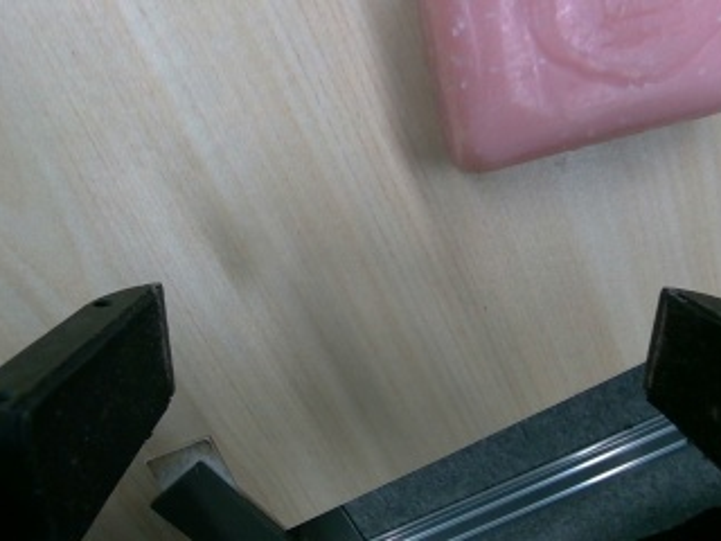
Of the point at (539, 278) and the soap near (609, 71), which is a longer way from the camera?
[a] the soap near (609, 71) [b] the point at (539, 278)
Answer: [b]
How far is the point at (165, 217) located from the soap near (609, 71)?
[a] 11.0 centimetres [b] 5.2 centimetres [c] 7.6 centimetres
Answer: [a]
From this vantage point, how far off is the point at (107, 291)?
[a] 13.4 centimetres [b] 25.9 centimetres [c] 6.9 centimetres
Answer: [a]
